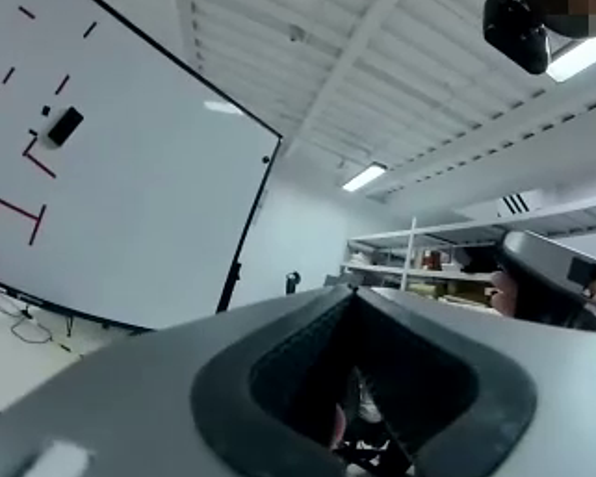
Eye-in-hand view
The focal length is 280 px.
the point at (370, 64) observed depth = 2.0 meters
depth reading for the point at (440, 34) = 1.4 meters
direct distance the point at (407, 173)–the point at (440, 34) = 2.4 meters
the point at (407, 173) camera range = 3.7 meters
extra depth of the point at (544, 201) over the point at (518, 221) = 1.8 meters
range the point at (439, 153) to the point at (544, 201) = 2.6 meters
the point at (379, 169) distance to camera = 3.0 meters
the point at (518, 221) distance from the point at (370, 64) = 1.8 meters
